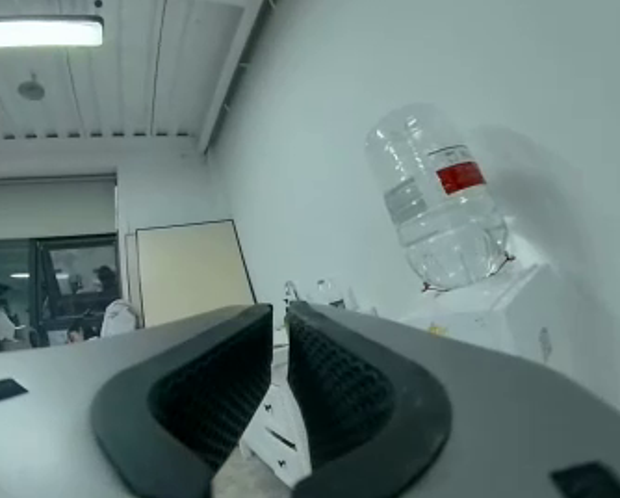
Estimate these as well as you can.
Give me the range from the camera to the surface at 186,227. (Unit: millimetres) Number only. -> 2424
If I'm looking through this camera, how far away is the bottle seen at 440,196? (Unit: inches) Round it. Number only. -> 23
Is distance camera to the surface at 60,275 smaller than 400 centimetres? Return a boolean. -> True
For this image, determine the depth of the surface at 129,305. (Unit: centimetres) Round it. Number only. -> 203
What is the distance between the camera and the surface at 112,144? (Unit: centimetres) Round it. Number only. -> 241
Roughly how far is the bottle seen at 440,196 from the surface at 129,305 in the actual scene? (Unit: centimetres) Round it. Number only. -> 230
